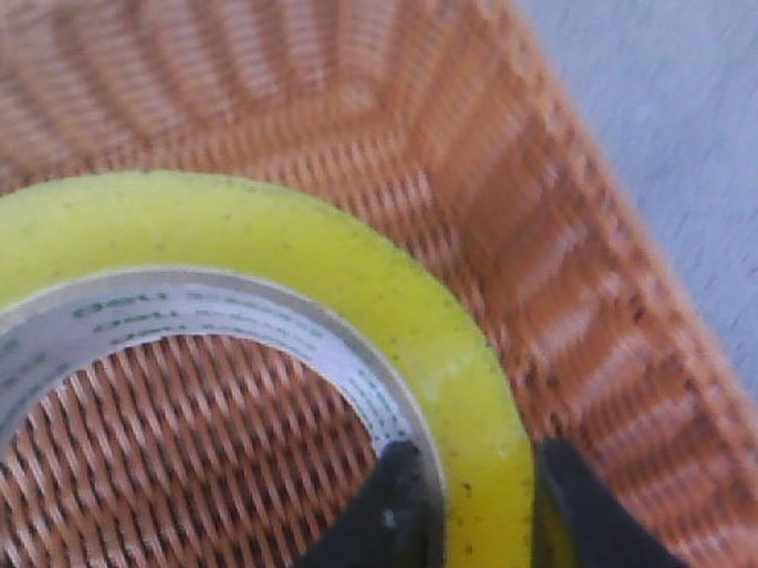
What would it take, sideways and vertically, for the arm to point at the yellow tape roll seen at x=263, y=243? I need it in cm. Reply in plain English.
Needs 3.1 centimetres to the left and 4.4 centimetres up to point at the yellow tape roll seen at x=263, y=243.
Report the distance the yellow tape roll seen at x=263, y=243 lies ahead of the fingertips along the gripper's heading. I need it in cm. Tell me briefly.
Approx. 0.9 centimetres.
